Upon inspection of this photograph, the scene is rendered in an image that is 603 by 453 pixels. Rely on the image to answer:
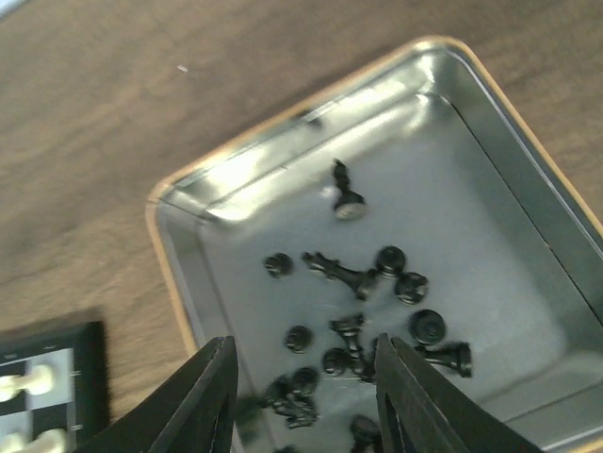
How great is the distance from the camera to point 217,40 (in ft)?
0.92

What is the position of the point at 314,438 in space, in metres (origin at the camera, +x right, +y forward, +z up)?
(0.008, 0.202, -0.117)

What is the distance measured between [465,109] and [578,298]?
0.12 meters

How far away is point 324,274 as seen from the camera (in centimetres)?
21.8

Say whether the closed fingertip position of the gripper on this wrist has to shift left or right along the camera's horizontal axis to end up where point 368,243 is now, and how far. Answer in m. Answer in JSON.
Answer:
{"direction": "right", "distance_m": 0.039}

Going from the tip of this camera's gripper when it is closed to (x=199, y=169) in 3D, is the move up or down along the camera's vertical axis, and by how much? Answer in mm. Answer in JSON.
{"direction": "up", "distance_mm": 65}

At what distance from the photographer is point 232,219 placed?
0.24m

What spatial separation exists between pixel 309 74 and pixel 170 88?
0.363ft

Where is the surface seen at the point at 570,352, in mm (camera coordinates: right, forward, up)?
(134, 180, -62)

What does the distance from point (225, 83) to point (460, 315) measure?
8.69 inches

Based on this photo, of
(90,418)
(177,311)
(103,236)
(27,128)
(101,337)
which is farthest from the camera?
(27,128)

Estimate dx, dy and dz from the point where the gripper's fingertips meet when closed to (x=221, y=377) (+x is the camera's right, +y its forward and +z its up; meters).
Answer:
(-0.016, -0.025, 0.006)

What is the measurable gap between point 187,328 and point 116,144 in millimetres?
179

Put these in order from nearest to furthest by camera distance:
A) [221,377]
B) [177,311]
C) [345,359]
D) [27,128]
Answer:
[221,377] < [177,311] < [345,359] < [27,128]

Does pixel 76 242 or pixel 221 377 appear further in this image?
pixel 76 242

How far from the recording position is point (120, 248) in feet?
0.86

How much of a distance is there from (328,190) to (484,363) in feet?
0.42

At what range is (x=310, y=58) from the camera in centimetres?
25.7

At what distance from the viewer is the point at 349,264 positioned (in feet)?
0.71

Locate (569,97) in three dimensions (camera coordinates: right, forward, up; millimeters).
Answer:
(155, 209, 74)

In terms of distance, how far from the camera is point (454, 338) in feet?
0.64

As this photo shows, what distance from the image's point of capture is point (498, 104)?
0.17 meters

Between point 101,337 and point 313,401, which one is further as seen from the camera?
point 101,337

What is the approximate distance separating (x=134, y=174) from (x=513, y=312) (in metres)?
0.26

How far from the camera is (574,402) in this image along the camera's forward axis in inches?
6.63

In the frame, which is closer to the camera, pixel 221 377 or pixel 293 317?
pixel 221 377

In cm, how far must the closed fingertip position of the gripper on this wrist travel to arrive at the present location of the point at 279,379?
12.9
